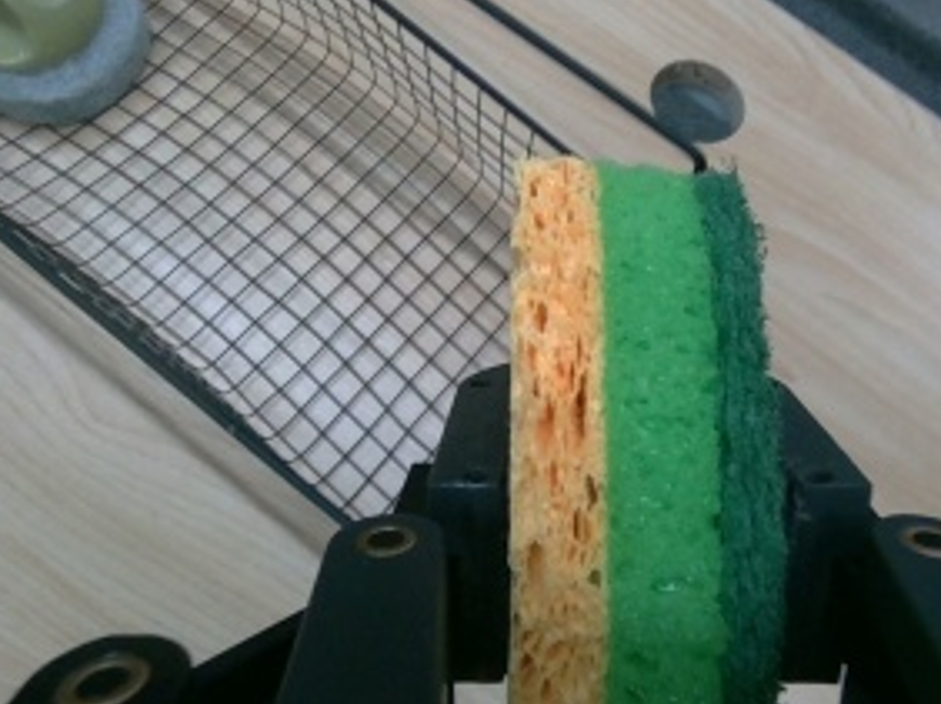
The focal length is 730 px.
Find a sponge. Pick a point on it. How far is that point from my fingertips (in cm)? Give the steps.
Where the fingertips would meet: at (613, 418), depth: about 11.2 cm
Sponge: at (649, 552), depth: about 6.6 cm
Ahead = object depth - fingertip depth = 6.6 - 11.2 = -4.6 cm
Right of the fingertips: about 0.0 cm
Down from the fingertips: about 0.9 cm
Distance = sqrt(ahead^2 + right^2 + down^2) = sqrt((-4.6)^2 + 0.0^2 + 0.9^2) = 4.7 cm
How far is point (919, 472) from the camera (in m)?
0.320
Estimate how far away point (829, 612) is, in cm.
7.6
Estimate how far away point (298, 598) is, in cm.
26.4
